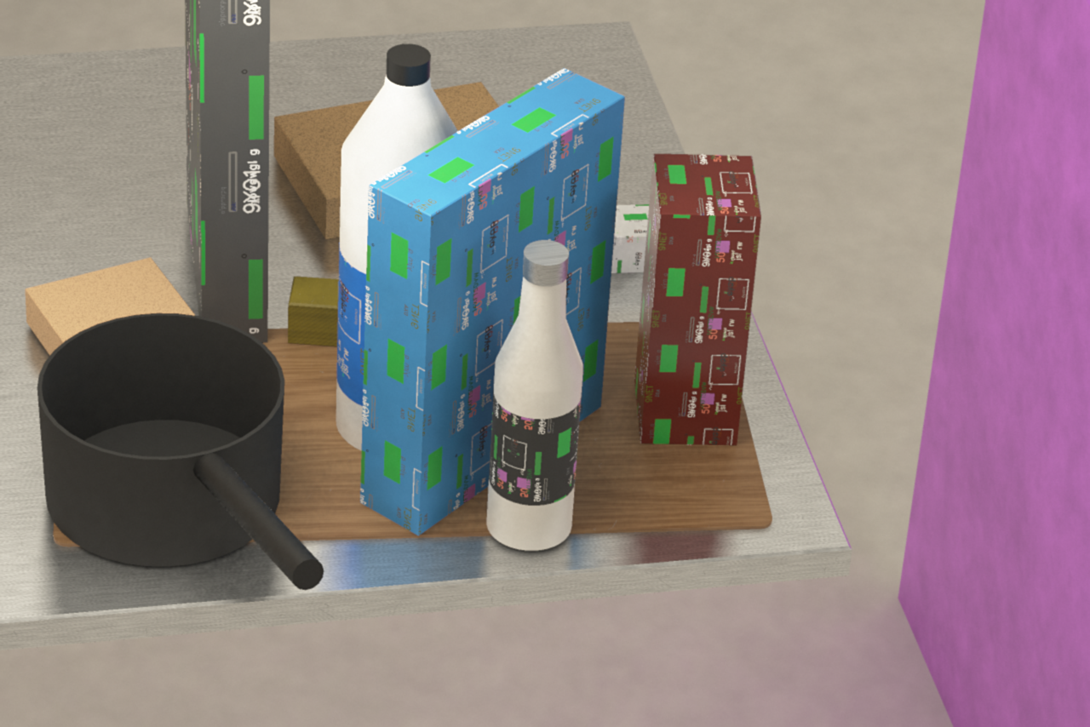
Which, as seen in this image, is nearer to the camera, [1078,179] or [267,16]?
[267,16]

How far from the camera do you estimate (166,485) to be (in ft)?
7.663

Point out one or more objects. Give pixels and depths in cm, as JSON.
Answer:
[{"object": "pot", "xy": [166, 413], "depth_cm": 250.3}, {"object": "cube", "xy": [313, 311], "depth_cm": 257.8}]

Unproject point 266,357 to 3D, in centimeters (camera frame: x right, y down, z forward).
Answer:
(-19.5, -0.4, 242.8)

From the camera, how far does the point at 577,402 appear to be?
2361 mm

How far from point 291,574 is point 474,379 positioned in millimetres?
256

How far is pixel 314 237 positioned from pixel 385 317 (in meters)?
0.393

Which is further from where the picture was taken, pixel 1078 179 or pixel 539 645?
pixel 539 645

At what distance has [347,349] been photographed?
8.060ft

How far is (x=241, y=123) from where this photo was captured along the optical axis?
97.59 inches

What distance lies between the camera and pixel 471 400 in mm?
2400

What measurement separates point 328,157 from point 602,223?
372mm

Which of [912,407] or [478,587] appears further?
[912,407]

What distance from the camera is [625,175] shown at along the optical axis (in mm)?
2814

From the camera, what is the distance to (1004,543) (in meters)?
3.149

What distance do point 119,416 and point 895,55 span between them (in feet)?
6.745

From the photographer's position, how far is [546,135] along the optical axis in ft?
7.702

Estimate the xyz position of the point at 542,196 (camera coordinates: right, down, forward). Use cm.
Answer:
(-0.2, -11.4, 236.2)
